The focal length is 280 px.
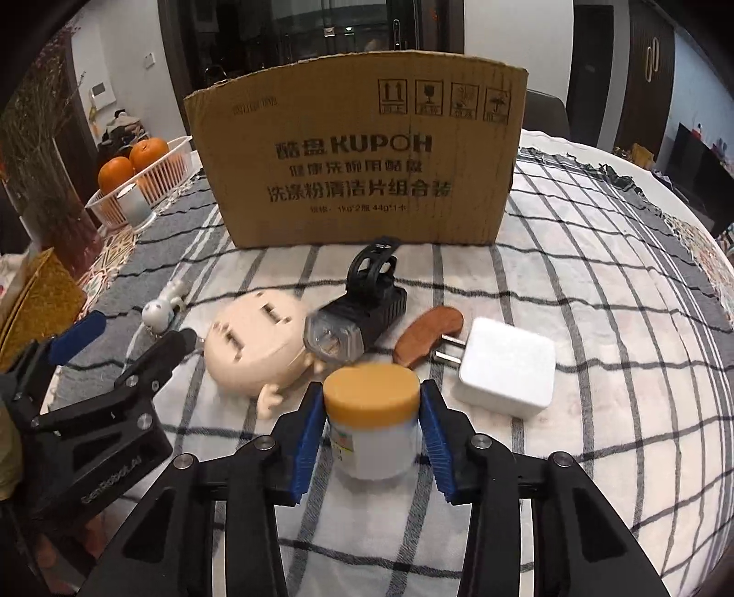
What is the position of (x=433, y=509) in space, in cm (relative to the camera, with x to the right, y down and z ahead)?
(3.1, 9.4, 11.2)

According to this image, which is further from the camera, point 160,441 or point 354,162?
point 354,162

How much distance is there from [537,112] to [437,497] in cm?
83.0

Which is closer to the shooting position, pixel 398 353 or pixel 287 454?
pixel 287 454

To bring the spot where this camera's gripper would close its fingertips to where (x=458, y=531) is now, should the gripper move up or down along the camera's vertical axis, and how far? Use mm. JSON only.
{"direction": "down", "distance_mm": 68}

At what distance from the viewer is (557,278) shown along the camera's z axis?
0.196m

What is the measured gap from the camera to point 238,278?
0.218 meters

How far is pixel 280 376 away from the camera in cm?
13.1

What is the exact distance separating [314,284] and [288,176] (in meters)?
0.083

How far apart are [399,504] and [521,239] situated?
0.232 metres

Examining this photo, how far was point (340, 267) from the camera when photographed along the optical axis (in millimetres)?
217

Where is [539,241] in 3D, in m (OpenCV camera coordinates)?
(0.158, -0.070, 0.224)

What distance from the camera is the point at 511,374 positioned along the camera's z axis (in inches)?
5.12

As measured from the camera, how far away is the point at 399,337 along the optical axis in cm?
17.5

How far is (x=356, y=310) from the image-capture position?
0.135 metres

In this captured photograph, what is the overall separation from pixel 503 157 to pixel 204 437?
0.261 meters

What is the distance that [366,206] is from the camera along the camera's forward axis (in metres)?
0.198

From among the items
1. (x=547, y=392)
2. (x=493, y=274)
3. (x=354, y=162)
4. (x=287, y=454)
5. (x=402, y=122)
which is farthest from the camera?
(x=493, y=274)

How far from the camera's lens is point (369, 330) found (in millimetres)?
137

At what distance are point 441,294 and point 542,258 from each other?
4.25 inches

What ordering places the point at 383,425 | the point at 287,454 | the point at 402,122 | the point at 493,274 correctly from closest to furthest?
the point at 287,454
the point at 383,425
the point at 402,122
the point at 493,274

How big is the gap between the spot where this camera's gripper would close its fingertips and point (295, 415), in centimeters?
4.8

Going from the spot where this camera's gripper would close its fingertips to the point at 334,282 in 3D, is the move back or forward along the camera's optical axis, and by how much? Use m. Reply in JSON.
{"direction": "forward", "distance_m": 0.077}

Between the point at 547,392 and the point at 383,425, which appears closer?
the point at 383,425

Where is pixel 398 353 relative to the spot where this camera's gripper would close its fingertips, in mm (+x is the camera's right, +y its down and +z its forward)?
(14, -16, 26)

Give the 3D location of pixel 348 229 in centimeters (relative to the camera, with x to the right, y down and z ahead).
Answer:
(-1.8, -6.9, 21.7)

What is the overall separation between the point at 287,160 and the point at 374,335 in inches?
5.23
